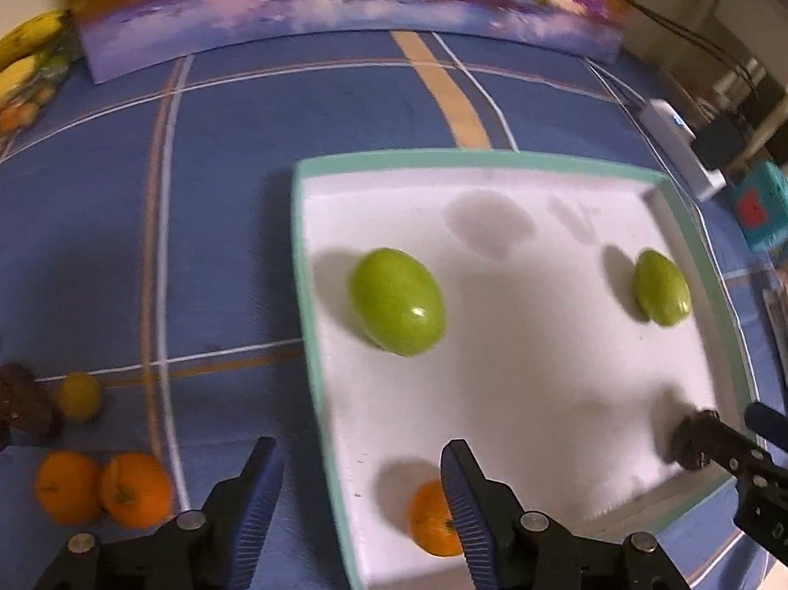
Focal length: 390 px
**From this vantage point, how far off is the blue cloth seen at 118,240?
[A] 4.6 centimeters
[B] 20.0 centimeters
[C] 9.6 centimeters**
B

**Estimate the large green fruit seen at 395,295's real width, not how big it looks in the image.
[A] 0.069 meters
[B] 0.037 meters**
B

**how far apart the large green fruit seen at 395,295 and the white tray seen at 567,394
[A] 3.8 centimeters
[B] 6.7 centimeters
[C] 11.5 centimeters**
C

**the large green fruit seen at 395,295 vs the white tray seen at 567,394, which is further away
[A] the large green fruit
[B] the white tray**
B

